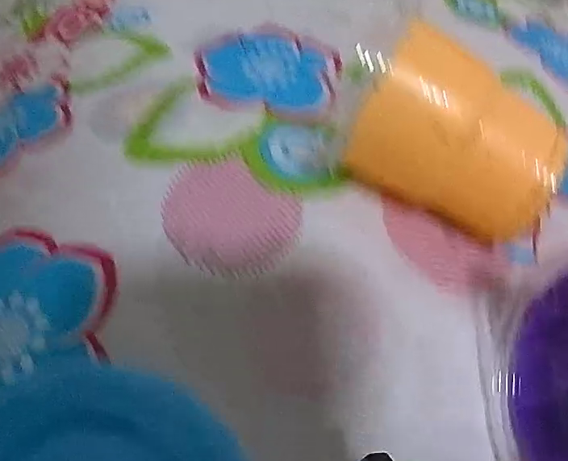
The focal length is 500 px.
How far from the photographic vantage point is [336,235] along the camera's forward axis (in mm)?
188

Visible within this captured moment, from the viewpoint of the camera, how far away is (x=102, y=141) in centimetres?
21.5

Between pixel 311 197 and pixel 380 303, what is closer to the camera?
pixel 380 303

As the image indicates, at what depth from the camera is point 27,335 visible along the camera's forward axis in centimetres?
15.5

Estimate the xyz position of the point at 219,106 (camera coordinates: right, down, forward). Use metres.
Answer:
(-0.028, -0.059, 0.231)

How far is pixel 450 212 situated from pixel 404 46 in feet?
0.205

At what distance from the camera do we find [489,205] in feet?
0.541

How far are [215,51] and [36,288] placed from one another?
164 millimetres

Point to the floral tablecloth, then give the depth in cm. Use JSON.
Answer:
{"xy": [268, 324], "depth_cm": 16.4}

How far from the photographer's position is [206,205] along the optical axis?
0.635ft

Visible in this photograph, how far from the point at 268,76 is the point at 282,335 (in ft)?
0.468

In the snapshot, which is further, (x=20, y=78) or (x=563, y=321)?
(x=20, y=78)

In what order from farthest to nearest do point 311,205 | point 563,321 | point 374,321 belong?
point 311,205, point 374,321, point 563,321

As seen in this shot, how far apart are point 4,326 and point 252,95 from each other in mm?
154

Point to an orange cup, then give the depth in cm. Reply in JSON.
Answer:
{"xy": [453, 130], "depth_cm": 15.5}

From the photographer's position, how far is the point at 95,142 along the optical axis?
0.215 metres

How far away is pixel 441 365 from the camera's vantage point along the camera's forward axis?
15.9 cm

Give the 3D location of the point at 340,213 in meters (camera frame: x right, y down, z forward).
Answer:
(0.022, -0.007, 0.195)

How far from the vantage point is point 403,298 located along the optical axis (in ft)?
0.570
